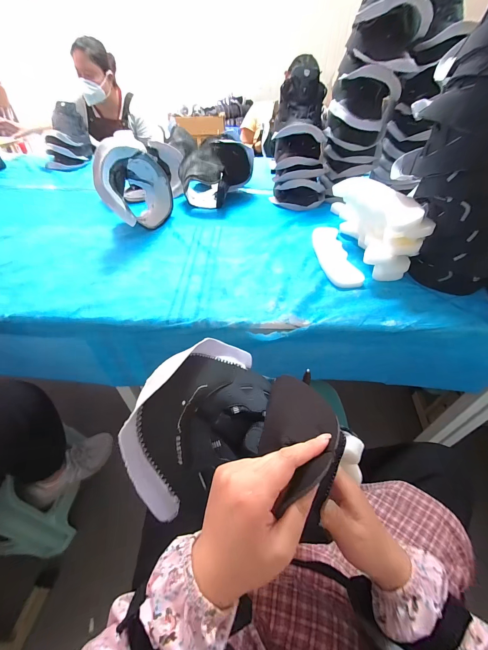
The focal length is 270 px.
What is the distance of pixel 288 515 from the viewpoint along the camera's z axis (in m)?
0.204

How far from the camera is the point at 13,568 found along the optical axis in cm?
72.4

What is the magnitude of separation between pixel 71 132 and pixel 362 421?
2.064m

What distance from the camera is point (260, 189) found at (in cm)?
103.0

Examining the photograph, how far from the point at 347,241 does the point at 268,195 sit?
0.379 meters

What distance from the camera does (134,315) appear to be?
555mm

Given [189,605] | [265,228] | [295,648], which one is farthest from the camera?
[265,228]

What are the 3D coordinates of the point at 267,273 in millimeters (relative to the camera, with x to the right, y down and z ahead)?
(56, -126, 663)

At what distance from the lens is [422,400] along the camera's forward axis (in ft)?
3.633

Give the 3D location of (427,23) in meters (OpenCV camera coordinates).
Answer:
(0.434, -0.712, 0.647)

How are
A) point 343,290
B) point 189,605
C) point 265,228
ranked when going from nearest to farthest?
point 189,605, point 343,290, point 265,228

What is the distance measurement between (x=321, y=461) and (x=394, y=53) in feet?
3.206

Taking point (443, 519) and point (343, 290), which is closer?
point (443, 519)

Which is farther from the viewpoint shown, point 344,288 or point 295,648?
point 344,288

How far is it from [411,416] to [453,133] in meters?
1.336

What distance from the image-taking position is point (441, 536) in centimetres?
42.1

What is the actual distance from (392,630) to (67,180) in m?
1.610

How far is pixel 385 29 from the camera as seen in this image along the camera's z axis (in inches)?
27.07

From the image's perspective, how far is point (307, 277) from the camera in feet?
2.128

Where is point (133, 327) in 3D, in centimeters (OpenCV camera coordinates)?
(-22.5, 0.5, 55.9)

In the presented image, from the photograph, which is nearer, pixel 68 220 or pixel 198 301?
pixel 198 301

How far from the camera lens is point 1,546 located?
704 millimetres

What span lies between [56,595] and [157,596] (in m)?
0.977
